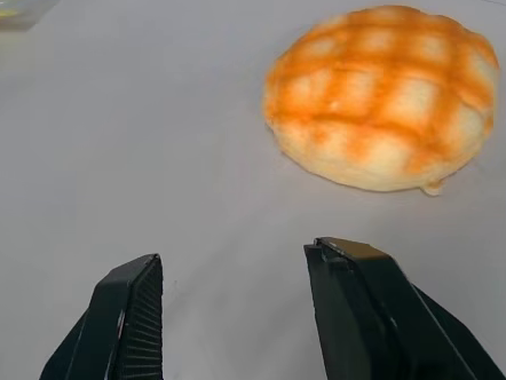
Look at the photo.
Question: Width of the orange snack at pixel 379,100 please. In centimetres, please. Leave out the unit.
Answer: 9.3

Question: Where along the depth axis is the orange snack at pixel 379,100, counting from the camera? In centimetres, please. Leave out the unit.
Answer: 17.1

